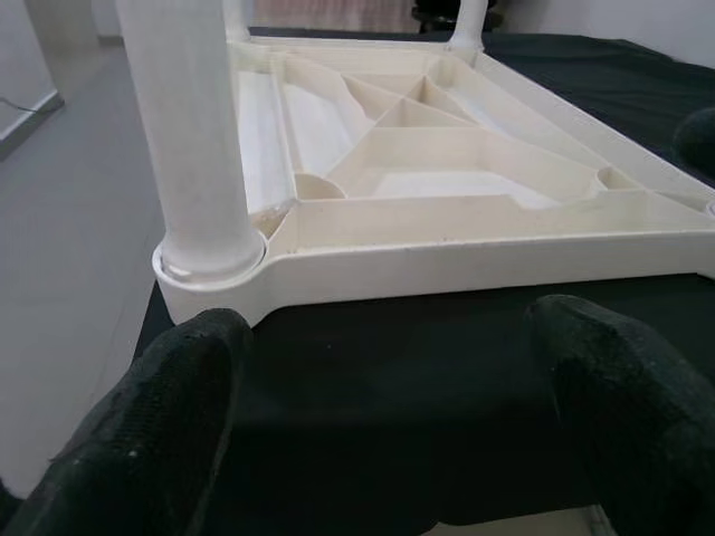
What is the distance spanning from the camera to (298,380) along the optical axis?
186 millimetres

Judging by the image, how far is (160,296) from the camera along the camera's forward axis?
0.216m

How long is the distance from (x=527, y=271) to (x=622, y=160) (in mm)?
188

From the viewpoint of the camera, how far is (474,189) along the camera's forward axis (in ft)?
1.086

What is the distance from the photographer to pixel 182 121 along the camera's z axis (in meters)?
0.148

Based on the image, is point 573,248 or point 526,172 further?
point 526,172

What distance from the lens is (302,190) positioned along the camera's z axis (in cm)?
26.4

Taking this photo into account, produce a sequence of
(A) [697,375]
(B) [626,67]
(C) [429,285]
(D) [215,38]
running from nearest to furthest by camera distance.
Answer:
(A) [697,375] → (D) [215,38] → (C) [429,285] → (B) [626,67]

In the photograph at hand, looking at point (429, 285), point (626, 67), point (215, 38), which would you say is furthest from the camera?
point (626, 67)

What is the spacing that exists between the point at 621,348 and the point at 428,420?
12.4cm

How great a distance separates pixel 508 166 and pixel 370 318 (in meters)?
0.200

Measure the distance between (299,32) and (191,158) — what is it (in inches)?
26.94

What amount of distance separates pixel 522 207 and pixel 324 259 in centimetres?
13.4

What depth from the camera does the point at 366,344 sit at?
0.203 metres

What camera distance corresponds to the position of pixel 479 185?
33.6cm

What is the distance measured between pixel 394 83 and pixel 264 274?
0.351m

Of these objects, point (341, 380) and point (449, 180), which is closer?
point (341, 380)

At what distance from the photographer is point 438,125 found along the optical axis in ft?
1.270

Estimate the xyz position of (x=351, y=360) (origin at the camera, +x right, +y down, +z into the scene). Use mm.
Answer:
(-4, 39, 196)

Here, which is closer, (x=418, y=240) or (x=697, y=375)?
(x=697, y=375)

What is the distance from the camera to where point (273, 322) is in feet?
0.677

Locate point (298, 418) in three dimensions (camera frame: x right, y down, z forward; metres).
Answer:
(-0.024, 0.057, 0.176)

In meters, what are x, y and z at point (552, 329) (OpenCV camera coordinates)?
(0.038, 0.012, 0.089)
